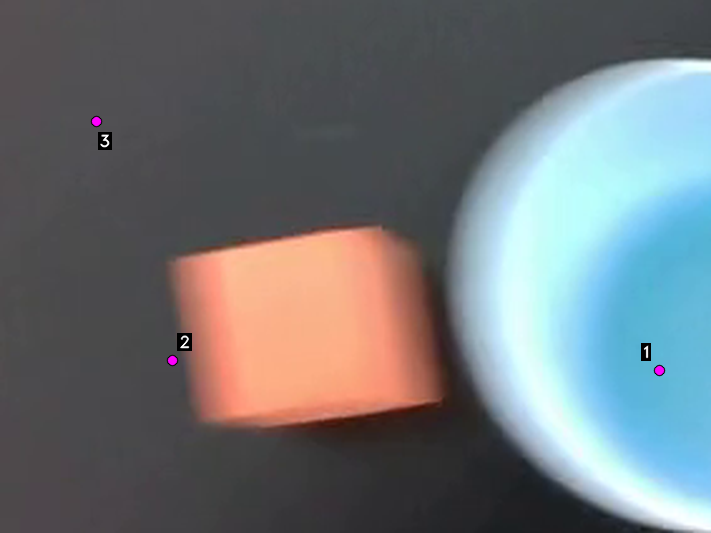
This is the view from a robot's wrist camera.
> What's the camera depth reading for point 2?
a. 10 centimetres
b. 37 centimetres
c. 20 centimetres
b
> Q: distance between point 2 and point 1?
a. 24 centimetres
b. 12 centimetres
b
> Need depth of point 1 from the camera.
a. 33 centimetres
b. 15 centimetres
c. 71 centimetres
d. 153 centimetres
a
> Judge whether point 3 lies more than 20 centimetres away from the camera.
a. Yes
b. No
a
